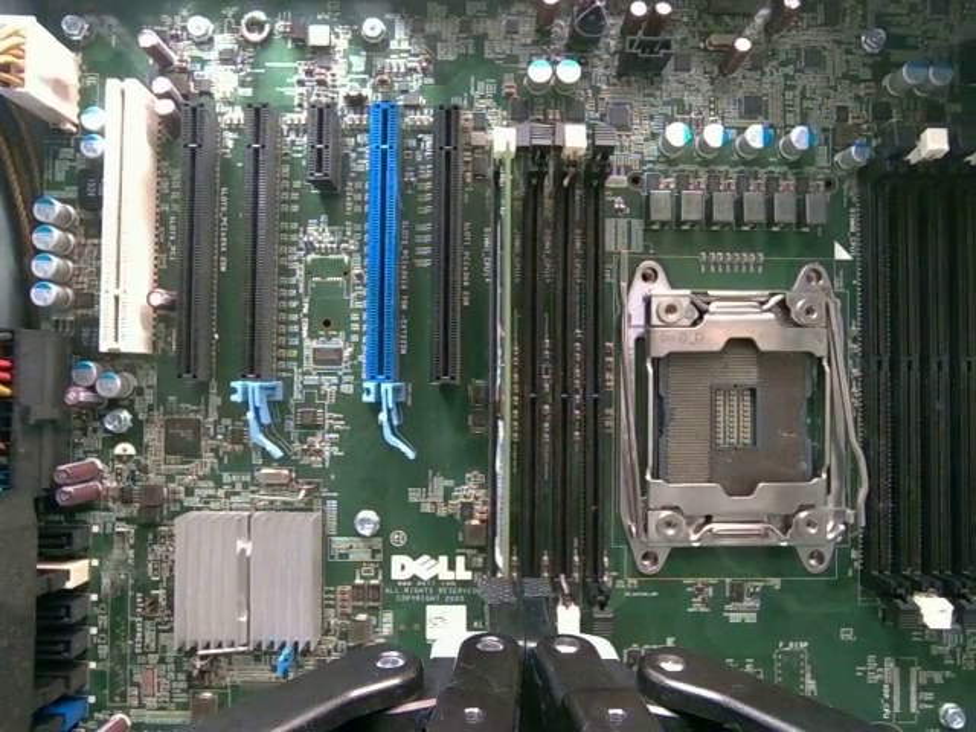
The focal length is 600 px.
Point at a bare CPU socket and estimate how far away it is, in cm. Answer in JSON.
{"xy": [732, 406], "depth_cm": 20.0}
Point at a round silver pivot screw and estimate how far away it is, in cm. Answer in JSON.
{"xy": [392, 661], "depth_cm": 8.4}
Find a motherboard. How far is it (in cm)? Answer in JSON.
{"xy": [456, 504], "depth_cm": 20.0}
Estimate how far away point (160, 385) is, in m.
0.20
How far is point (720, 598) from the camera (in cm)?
20.1
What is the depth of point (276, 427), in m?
0.20
